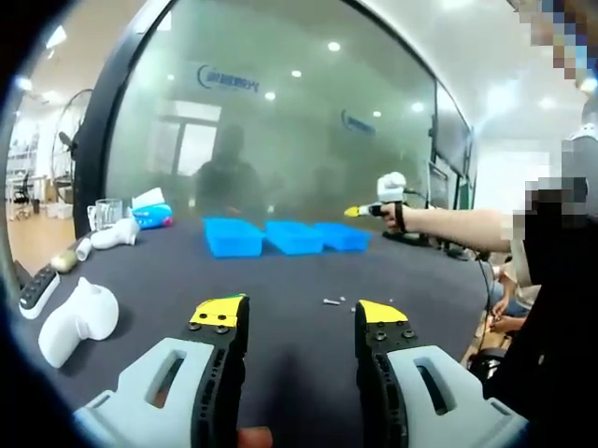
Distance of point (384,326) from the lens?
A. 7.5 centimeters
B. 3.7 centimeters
A
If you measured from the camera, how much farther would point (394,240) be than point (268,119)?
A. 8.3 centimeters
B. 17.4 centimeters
B
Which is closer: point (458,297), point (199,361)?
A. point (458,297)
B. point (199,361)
B
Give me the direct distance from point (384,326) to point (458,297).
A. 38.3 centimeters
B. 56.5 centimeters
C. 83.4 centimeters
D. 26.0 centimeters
A
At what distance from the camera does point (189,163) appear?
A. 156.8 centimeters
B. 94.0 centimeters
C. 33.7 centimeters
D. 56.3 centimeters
D
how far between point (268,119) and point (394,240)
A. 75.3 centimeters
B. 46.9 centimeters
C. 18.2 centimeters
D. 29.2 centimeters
A
